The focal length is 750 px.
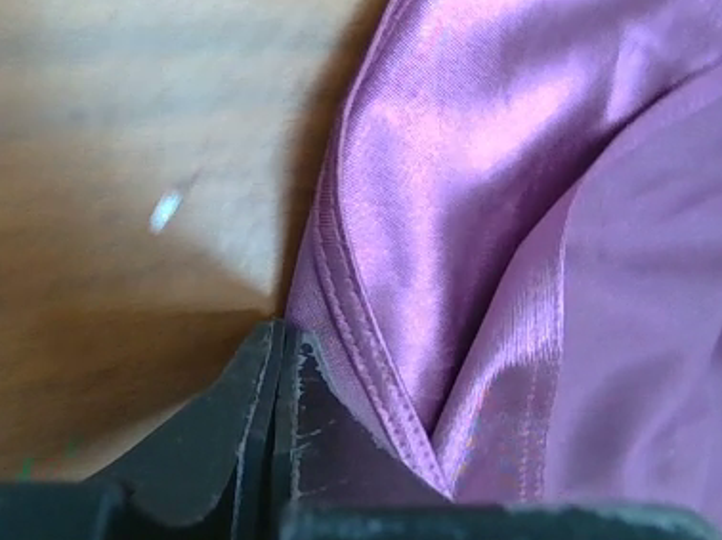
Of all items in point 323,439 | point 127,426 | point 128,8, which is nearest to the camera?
point 323,439

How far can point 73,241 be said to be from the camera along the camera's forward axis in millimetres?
124

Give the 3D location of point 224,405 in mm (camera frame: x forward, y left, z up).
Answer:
(101, 18, -18)

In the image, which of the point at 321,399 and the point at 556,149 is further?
the point at 556,149

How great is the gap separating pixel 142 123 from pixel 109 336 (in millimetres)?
39

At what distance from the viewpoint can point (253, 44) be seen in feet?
0.422

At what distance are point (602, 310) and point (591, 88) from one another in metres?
0.057

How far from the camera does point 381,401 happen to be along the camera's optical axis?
0.153 m

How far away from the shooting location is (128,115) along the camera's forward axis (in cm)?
12.2

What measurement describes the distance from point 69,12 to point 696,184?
0.163 m

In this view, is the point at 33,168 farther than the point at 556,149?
No

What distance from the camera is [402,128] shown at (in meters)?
0.148

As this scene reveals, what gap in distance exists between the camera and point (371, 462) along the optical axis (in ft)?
0.273

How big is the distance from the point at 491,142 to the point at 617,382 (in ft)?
0.267

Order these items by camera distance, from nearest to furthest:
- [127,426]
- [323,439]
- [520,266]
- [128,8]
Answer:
1. [323,439]
2. [128,8]
3. [127,426]
4. [520,266]

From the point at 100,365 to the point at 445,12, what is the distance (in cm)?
9.4

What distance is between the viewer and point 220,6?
0.124m

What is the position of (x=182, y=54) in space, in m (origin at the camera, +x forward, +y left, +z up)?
(0.123, 0.030, 0.037)

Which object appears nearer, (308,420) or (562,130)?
(308,420)

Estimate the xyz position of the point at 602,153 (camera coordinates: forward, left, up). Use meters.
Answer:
(0.177, -0.057, 0.028)

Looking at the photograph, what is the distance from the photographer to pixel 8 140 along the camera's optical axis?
11.4 cm

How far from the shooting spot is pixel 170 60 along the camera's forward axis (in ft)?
0.401
